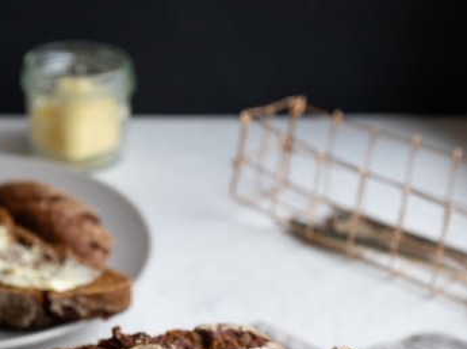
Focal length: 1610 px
the glass jar at pixel (77,100), width

7.0 centimeters.

What's the camera's distance to the glass jar at pixel (77,100)?

104.2 centimeters.

